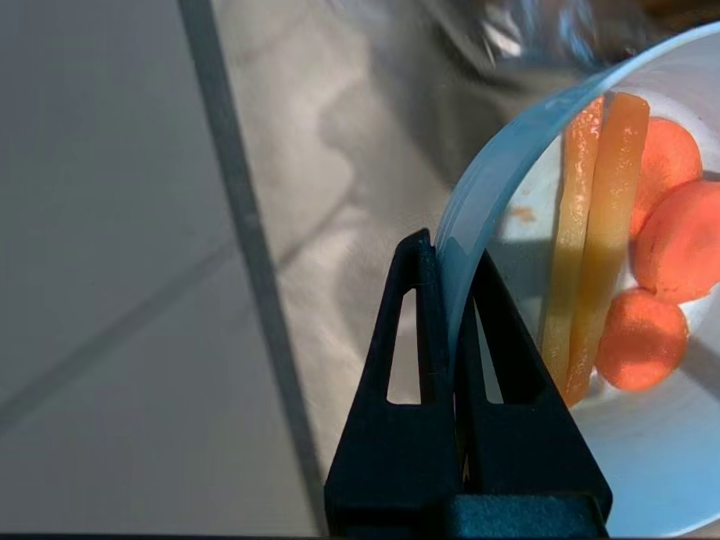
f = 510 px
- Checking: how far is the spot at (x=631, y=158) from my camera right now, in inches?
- I'd estimate 4.6 in.
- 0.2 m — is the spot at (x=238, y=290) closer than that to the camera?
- No.
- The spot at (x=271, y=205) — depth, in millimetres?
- Looks like 575 mm.
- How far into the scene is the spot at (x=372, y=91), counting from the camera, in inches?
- Depth: 20.6 in.
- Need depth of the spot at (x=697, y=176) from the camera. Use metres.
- Looks like 0.134 m.
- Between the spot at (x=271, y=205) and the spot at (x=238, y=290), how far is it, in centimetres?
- Around 11.1 cm, point to point.
